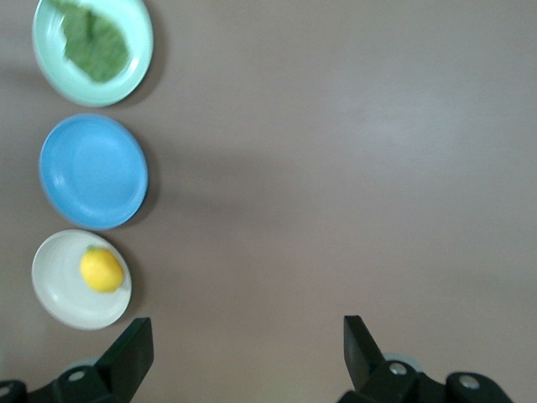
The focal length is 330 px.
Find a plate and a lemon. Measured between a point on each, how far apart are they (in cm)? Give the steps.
Plate: at (92, 161), depth ≈ 57.7 cm
Lemon: at (101, 270), depth ≈ 56.7 cm
Difference across the image ≈ 19.4 cm
Depth difference = 57.7 - 56.7 = 1.0 cm
Total distance = √(difference across the image² + depth difference²) = √(19.4² + 1.0²) = 19.4 cm
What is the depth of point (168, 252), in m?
0.603
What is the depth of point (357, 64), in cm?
49.7
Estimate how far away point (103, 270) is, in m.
0.567
